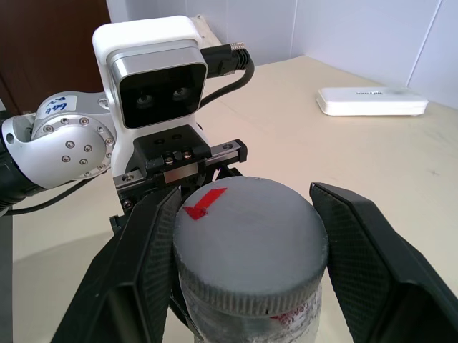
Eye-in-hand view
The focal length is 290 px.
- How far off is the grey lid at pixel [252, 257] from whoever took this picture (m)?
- 0.079 metres
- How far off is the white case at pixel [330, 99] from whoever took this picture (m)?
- 0.607 metres
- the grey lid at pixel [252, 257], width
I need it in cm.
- 4.4 centimetres
